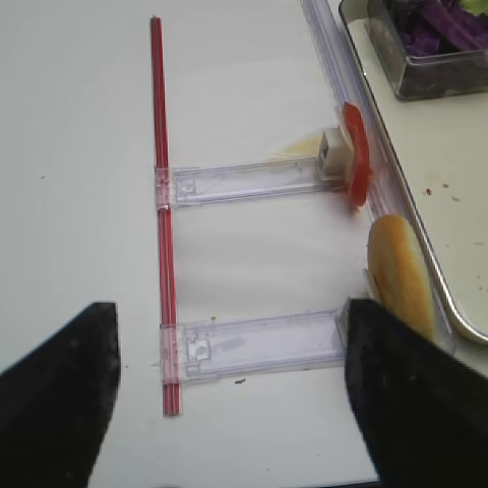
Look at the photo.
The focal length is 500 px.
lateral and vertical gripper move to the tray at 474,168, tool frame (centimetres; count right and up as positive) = (+20.0, -3.9)
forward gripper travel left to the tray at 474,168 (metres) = 0.289
